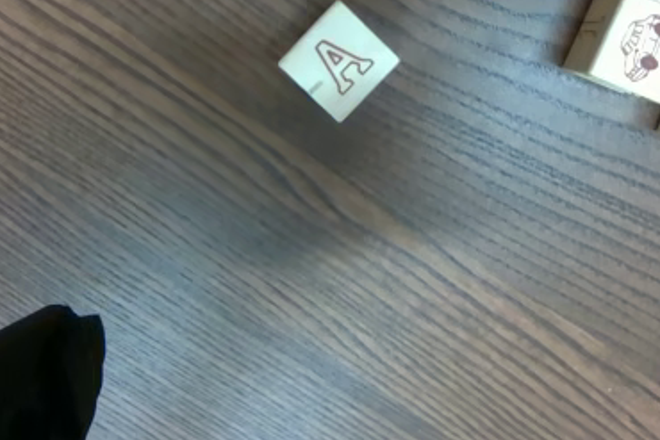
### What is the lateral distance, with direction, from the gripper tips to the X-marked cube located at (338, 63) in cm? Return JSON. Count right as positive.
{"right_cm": -0.9}

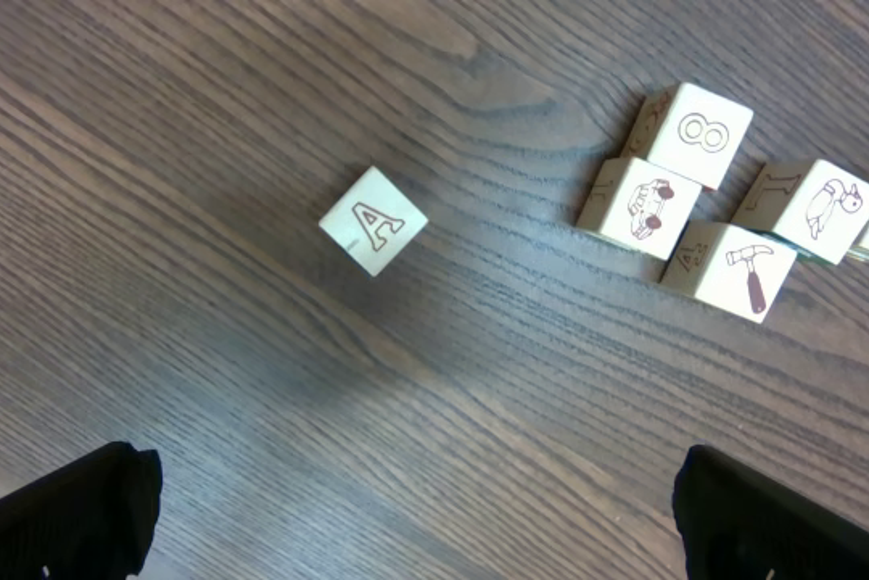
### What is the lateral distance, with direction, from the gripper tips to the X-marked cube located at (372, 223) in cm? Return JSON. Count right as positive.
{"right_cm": -0.9}

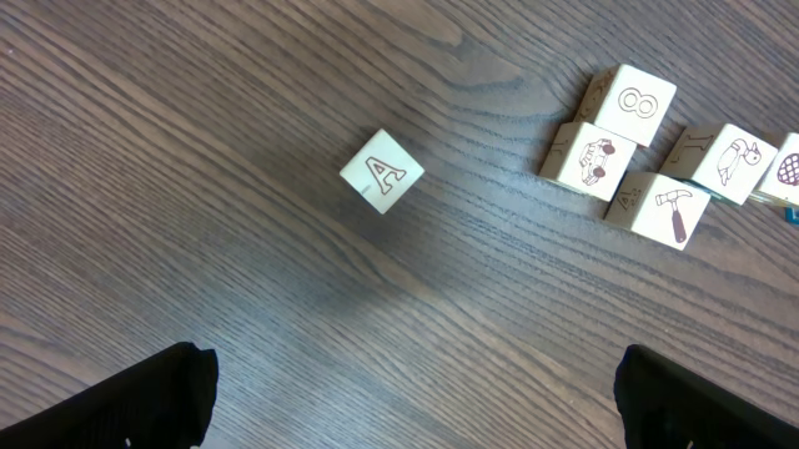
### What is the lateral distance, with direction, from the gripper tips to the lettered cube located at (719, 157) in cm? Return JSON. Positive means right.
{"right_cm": 15.4}

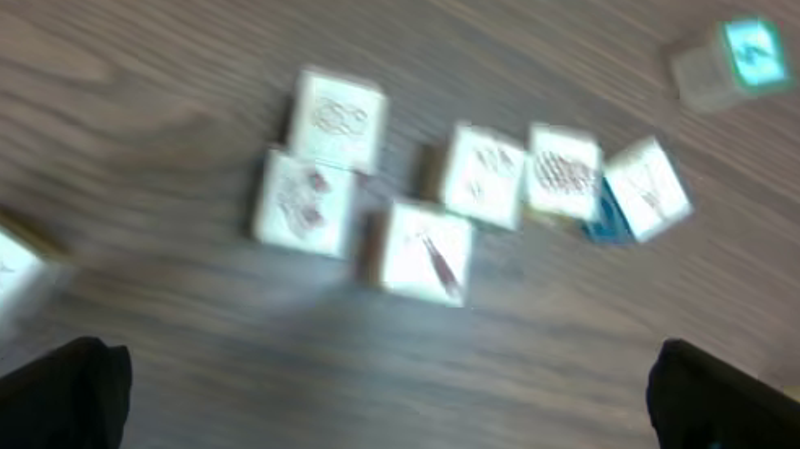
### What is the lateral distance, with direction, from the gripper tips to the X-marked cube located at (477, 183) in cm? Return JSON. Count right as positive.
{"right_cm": 4.0}

